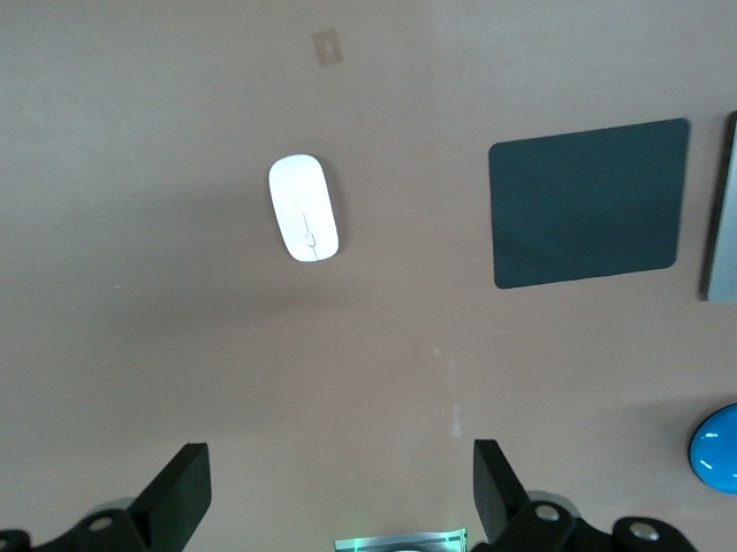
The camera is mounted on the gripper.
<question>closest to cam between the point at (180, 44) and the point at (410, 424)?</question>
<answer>point at (180, 44)</answer>
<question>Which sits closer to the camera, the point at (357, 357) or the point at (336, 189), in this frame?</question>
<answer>point at (336, 189)</answer>
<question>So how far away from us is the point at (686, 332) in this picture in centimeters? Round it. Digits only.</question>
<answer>53</answer>
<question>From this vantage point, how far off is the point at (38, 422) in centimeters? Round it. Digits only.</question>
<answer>56</answer>
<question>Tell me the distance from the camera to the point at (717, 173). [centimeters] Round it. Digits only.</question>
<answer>46</answer>
